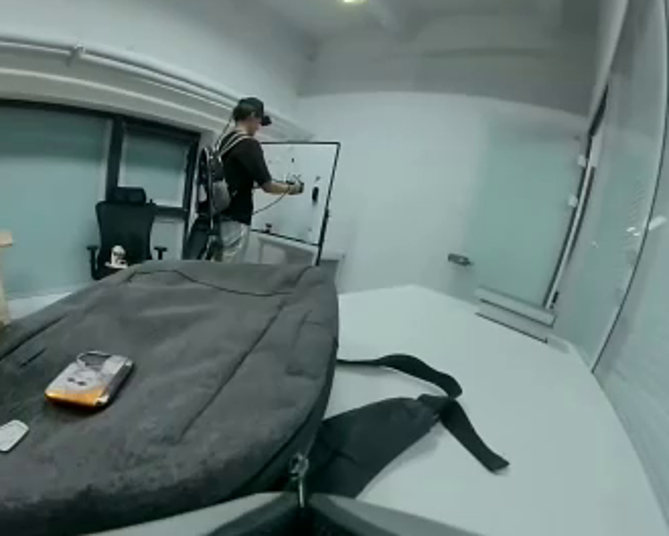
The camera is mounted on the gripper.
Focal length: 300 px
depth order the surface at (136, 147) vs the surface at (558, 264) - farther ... The surface at (136, 147)
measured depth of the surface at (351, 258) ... 3.43 metres
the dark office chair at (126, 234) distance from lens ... 2.44 metres
